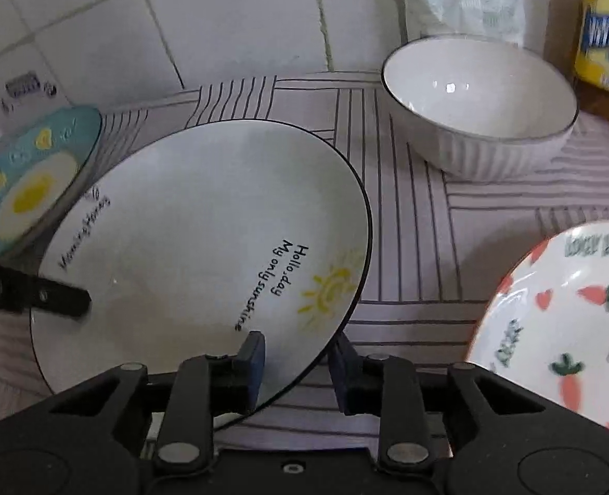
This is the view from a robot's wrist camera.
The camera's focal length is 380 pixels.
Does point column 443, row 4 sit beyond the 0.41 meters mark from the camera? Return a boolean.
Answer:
False
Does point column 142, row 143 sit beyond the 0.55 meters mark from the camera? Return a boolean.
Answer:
False
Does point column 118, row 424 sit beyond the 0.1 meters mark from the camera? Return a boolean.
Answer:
False
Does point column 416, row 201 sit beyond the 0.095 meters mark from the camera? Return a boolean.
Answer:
True
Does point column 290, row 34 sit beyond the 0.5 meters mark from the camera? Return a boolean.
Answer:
False
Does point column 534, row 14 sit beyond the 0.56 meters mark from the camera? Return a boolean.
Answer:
False
